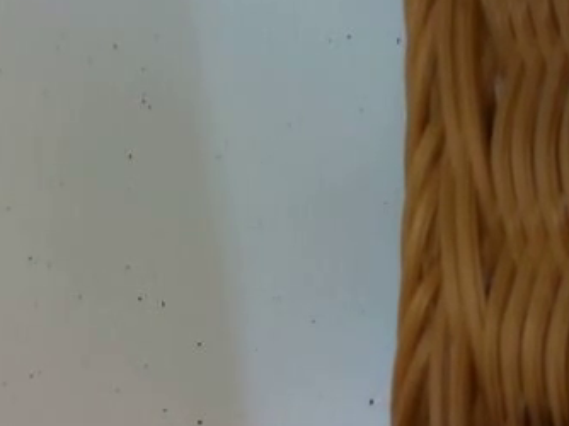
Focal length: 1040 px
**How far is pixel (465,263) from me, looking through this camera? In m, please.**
0.127 metres.

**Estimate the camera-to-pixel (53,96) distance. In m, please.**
0.254 metres.

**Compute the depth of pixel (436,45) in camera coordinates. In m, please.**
0.129 metres.

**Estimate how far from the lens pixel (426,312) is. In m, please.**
0.132 metres.

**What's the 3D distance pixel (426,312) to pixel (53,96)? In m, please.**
0.149 metres.

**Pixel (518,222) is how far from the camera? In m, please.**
0.121 metres.

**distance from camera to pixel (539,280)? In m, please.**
0.118 metres.

